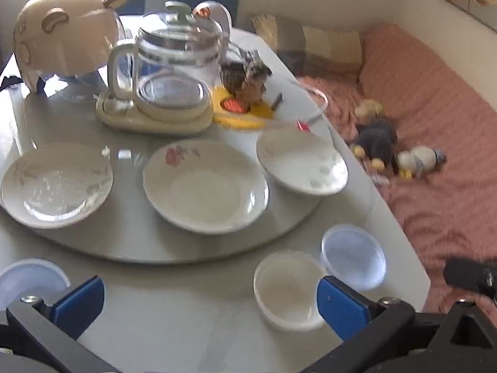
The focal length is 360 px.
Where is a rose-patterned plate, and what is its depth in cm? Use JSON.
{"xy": [205, 187], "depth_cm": 61.2}
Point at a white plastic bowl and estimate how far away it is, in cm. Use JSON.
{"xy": [286, 279], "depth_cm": 53.6}
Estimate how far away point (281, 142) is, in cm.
71.1
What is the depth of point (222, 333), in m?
0.462
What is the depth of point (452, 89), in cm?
145.4
